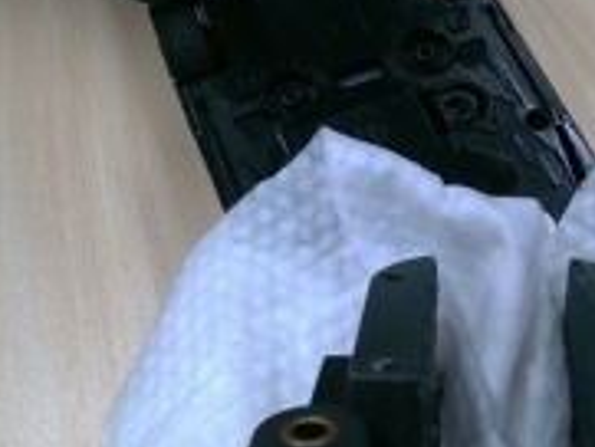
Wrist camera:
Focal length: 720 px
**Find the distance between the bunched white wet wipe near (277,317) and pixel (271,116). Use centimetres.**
6.1

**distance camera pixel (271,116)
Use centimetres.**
14.8

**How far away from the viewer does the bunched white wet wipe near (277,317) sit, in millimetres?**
98

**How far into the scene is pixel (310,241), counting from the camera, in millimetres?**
100

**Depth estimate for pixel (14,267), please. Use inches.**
6.8

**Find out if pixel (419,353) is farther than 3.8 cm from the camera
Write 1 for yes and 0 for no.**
1

